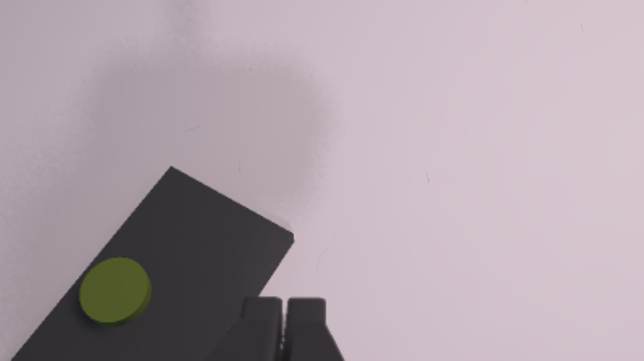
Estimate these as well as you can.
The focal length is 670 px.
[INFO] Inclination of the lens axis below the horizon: 62°
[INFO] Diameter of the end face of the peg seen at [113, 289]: 3.1 centimetres
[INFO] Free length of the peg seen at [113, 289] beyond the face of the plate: 0.7 centimetres
